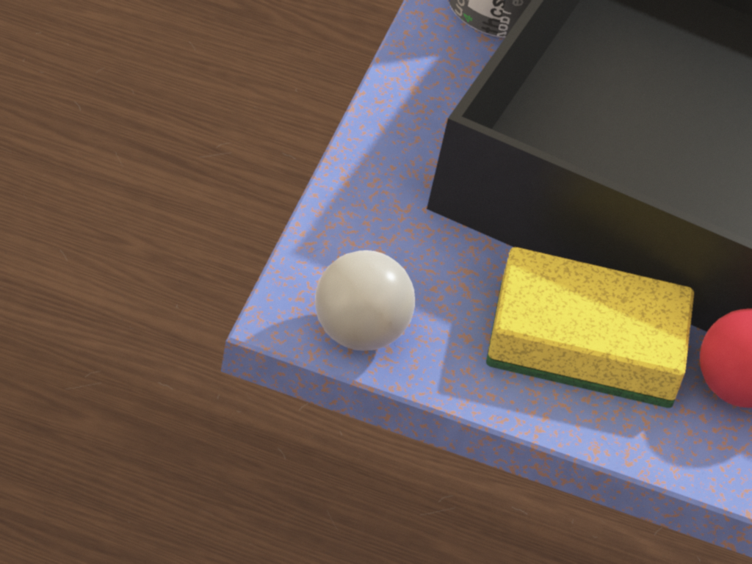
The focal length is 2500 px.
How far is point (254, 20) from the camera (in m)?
2.83
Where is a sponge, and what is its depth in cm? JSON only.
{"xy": [591, 327], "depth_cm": 142.6}
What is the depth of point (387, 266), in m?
1.40
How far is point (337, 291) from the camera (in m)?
1.40
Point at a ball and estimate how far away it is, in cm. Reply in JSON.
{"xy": [364, 300], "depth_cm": 139.0}
